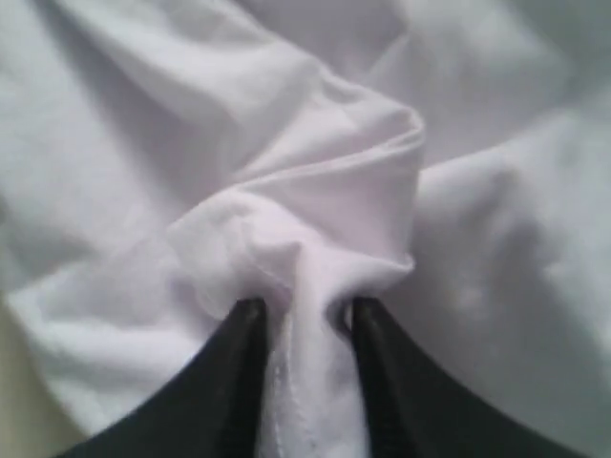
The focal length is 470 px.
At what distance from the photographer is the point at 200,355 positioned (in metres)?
0.088

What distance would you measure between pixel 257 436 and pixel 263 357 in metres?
0.017

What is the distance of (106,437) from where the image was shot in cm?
6.4

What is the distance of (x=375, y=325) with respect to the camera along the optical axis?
0.099 m

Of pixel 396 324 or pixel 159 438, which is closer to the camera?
pixel 159 438

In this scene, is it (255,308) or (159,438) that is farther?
(255,308)

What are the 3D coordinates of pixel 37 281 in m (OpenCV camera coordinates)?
(-0.078, 0.022, 0.139)

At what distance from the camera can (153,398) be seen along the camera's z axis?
7.5cm

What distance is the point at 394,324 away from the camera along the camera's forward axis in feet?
0.328

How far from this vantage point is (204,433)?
0.209 ft

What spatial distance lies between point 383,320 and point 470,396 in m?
0.029

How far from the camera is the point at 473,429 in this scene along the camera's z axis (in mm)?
64

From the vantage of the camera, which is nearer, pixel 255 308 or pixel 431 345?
pixel 255 308

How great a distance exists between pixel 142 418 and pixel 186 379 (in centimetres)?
1.2

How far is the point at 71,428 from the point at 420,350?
0.376 ft

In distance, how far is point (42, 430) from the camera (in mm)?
144

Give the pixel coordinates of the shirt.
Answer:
(315, 172)

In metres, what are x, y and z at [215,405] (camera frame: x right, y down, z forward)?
(-0.013, 0.030, 0.072)
